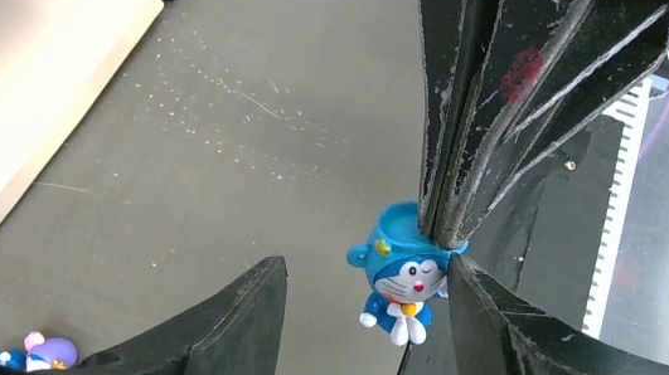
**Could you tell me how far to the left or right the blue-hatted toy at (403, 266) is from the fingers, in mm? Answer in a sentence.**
The left/right gap between the gripper fingers and the blue-hatted toy at (403, 266) measures 11 millimeters right.

